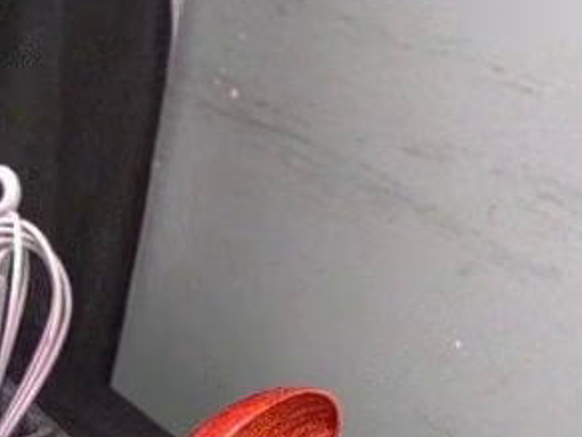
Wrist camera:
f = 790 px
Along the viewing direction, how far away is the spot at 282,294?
Around 0.853 m.
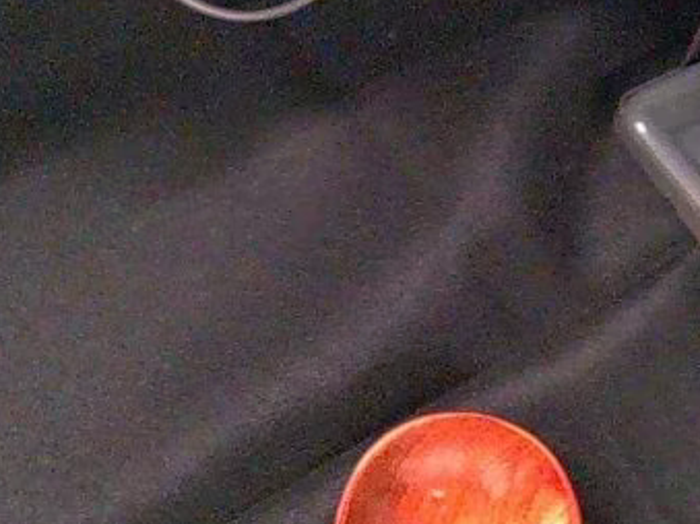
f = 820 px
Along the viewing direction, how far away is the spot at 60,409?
Around 0.245 m.
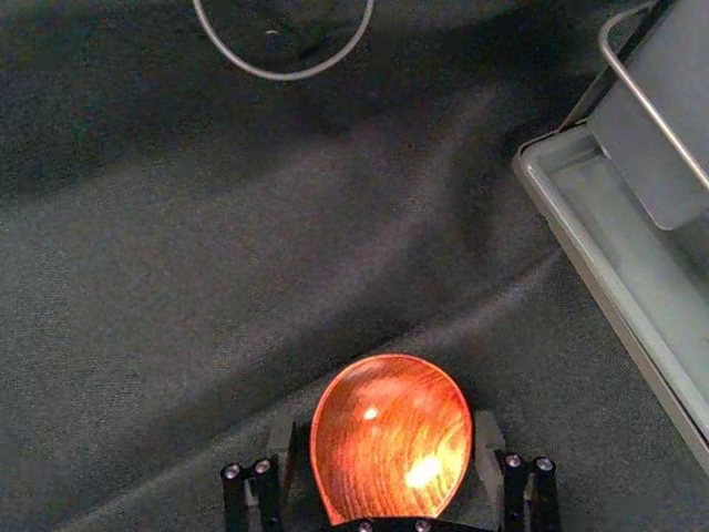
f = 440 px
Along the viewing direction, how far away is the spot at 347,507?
Around 0.175 m.
